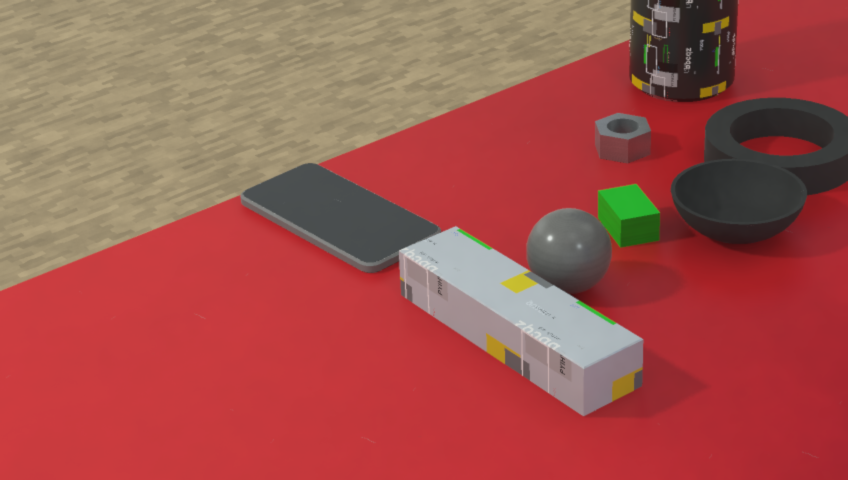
Operator: Given 3.2 meters, is the phone at pixel (338, 216) nearer the camera than that? True or false?
Robot: True
Operator: camera to the nut at pixel (622, 138) distance pls
Robot: Approximately 1.42 meters
Operator: Camera distance of the bowl at pixel (738, 199)?
Robot: Approximately 1.36 meters
Operator: Is it the spot at pixel (165, 131) or the ball at pixel (569, 250) that's closer to the camera?
Robot: The ball at pixel (569, 250)
